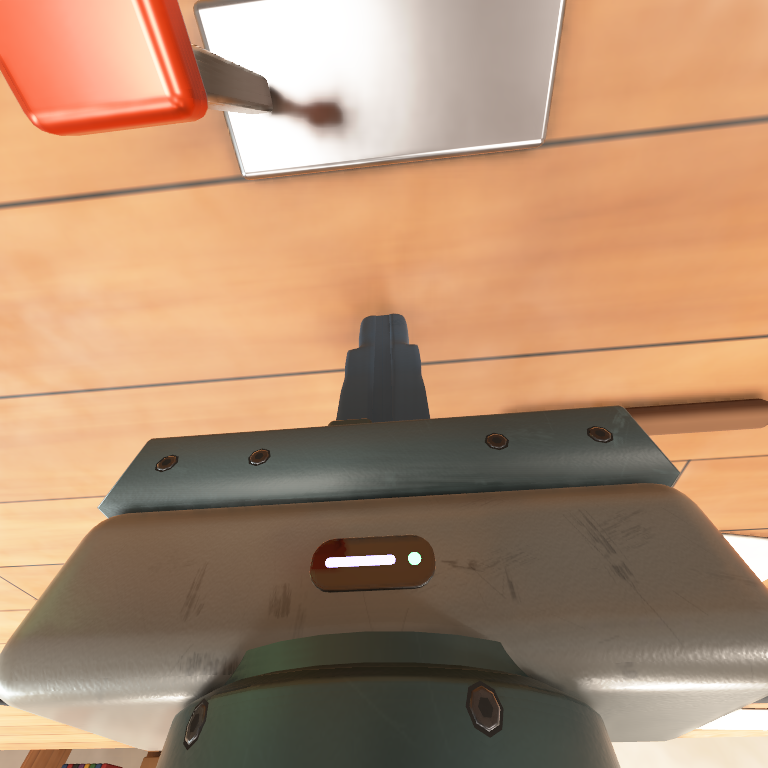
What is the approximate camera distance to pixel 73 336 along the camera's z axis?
0.616ft

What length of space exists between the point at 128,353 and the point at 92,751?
454.5 cm

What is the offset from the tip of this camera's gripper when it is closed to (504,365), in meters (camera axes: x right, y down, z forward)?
(0.070, 0.013, 0.037)

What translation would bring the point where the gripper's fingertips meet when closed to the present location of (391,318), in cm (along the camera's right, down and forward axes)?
(0.3, -0.5, -1.2)

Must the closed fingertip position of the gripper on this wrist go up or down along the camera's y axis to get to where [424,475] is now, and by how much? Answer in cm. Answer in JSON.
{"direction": "down", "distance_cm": 4.1}

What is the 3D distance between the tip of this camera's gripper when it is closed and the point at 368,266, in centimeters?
3.4

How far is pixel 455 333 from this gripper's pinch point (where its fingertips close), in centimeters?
4.6

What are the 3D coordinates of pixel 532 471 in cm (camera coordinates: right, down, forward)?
(2.8, 1.6, 6.4)

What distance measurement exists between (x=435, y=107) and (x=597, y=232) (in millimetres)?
90

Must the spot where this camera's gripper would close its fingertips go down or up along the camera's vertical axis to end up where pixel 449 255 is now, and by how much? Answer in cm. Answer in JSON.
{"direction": "up", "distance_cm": 3.7}

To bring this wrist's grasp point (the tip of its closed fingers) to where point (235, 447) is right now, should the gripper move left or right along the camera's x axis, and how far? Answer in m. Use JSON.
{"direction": "left", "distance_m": 0.034}

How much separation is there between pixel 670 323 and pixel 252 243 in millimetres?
218

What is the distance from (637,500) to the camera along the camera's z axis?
57 millimetres

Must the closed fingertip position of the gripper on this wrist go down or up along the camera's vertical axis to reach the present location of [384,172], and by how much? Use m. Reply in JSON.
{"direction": "up", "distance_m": 0.064}

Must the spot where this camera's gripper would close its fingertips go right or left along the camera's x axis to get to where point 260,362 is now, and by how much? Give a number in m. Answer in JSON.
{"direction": "left", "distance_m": 0.072}

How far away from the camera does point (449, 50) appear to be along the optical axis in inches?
4.51

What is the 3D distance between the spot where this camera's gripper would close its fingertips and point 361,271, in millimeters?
33

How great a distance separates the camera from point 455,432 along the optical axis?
0.074m

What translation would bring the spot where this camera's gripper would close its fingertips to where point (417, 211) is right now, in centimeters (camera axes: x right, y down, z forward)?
(1.4, -5.2, -1.1)

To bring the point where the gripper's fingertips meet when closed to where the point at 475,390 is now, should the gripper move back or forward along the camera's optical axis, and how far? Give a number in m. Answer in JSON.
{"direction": "forward", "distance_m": 0.048}
